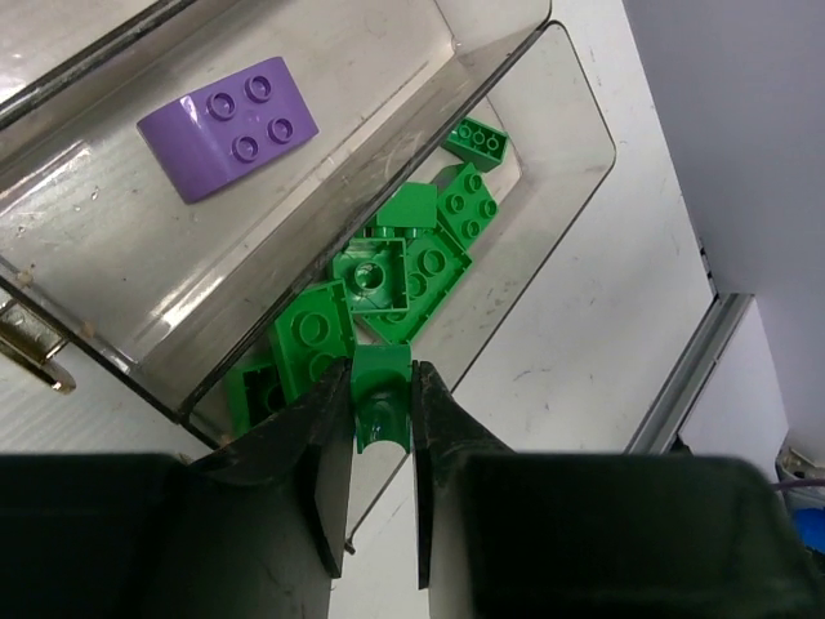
**Question:** If the photo were flipped vertically, which side would the purple lego near (233, 121) be on, left or right?
**Answer:** left

**Question:** With a gradient filter shading the upper part of the frame, which of the purple lego near (233, 121) or the green lego near (384, 415) receives heavier shading?
**Answer:** the purple lego

**Question:** Would pulling the purple lego near (233, 121) to the right bring it closer to the centre of the photo?
**Answer:** yes

